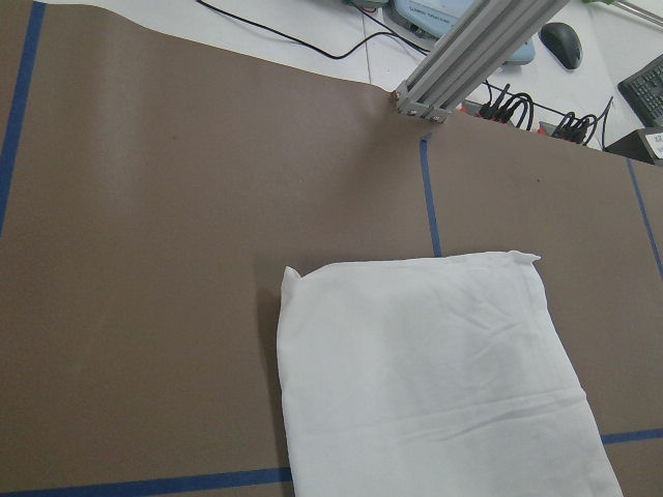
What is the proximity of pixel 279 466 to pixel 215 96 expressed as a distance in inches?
13.28

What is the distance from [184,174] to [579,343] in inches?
18.66

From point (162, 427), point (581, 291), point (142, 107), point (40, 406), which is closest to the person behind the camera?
point (40, 406)

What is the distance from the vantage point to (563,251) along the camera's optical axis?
0.608 m

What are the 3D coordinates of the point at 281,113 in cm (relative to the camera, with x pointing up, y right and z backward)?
(14.1, -5.2, -49.3)

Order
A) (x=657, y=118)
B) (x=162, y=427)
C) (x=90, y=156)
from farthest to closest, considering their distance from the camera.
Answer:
1. (x=657, y=118)
2. (x=90, y=156)
3. (x=162, y=427)

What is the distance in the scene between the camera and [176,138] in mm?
433

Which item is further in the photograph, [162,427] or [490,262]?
[490,262]

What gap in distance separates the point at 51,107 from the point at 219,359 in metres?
0.248

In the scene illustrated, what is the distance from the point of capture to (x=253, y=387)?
1.261 feet

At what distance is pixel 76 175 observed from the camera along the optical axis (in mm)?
383

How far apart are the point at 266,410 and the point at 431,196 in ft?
0.975

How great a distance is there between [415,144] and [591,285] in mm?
288

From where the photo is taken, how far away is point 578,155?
0.697m

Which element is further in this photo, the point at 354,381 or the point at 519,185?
the point at 519,185

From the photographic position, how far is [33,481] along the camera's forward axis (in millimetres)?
304

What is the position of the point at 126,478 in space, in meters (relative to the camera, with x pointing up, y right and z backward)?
(-0.154, -0.139, -0.325)

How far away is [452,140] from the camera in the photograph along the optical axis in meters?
0.591

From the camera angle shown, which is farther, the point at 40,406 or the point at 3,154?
the point at 3,154

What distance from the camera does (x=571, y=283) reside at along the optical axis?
0.594 metres

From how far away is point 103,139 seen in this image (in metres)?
0.403

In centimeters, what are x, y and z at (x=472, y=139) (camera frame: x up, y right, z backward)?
(14.2, 17.8, -60.8)

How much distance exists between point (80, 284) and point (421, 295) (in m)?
0.302
